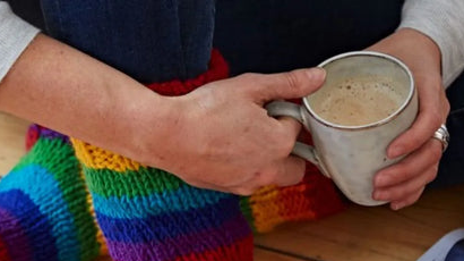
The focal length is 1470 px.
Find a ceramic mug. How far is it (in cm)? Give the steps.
Pixel: (354, 118)
Endpoints: (332, 178), (379, 52)
Apparent size = √((379 - 332)² + (178 - 52)²) = 134 px
Physical size ≈ 9.8 cm
Depth = focal length · physical size / apparent size = 1470 · 9.8 / 134 = 107.5 cm
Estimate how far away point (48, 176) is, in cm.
129.8
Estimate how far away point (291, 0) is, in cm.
124.4
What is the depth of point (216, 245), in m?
1.143
